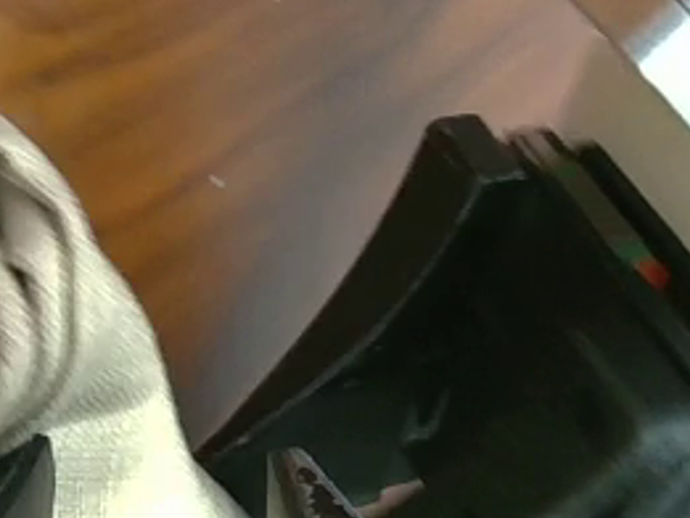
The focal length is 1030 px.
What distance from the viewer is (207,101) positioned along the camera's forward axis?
19.4 cm

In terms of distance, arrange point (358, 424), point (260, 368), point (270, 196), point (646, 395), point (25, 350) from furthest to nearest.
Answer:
point (260, 368) → point (270, 196) → point (358, 424) → point (646, 395) → point (25, 350)

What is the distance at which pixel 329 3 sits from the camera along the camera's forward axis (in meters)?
0.22

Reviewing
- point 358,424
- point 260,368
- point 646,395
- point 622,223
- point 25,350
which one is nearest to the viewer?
point 25,350

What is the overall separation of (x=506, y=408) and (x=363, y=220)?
11.4 centimetres

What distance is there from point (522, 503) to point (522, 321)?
32 millimetres

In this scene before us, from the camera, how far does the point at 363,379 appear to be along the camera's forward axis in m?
0.20

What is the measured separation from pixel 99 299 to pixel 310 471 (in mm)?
34

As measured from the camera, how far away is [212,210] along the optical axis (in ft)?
0.69

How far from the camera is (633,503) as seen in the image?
0.17 metres

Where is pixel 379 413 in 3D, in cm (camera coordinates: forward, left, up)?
(21.3, -0.7, -3.2)

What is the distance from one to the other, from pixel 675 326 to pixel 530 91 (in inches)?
8.54

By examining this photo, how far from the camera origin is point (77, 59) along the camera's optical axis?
156 mm

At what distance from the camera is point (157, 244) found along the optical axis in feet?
0.65

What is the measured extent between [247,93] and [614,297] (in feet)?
0.26

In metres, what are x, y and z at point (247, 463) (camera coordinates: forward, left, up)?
(0.208, 0.020, -0.042)

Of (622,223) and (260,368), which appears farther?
(260,368)

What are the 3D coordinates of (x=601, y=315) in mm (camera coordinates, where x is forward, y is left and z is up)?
(173, -41, -9)

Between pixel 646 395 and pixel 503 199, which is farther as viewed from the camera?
pixel 503 199

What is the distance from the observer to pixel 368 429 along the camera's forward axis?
0.704 feet

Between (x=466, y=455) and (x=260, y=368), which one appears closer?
(x=466, y=455)

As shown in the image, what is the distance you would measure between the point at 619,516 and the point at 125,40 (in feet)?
0.37

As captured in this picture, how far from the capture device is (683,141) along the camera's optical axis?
168 mm
